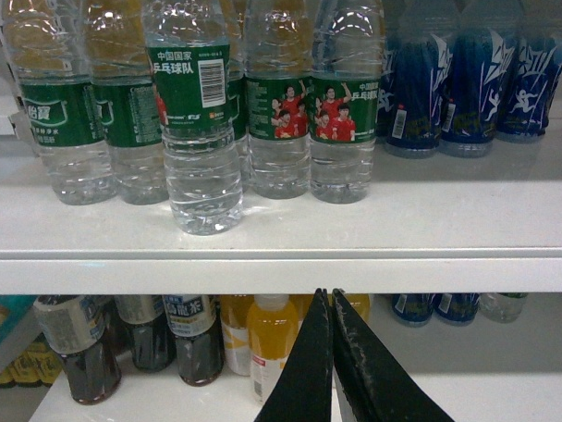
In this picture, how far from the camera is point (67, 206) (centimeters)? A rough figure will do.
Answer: 37
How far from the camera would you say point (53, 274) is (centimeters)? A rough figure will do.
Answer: 30
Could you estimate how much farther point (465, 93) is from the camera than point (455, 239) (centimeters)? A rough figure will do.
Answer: 14
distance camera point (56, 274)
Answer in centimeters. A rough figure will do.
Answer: 30
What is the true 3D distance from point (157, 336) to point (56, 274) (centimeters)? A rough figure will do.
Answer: 25
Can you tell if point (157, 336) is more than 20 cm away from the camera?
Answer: yes
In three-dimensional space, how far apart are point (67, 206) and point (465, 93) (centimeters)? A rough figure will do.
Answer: 47
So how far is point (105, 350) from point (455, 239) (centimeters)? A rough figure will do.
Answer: 45
